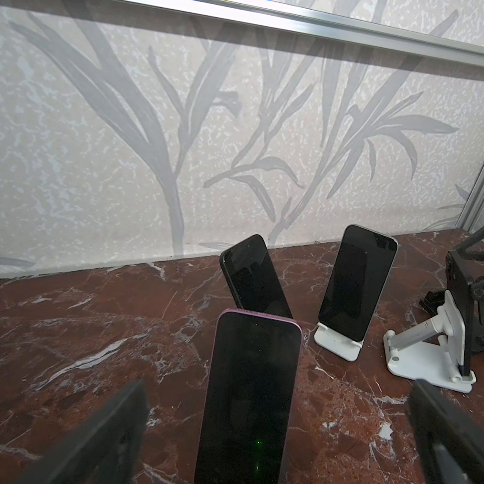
In the direction the gripper is pointing, how far off is the dark phone at [367, 249]? Reply in plain English.
=> The axial distance from the jaws to the dark phone at [367, 249] is 25.5 cm.
Left or right of the claw is the dark phone at [367, 249]? Reply in plain English.
=> The lateral correction needed for the dark phone at [367, 249] is to the right.
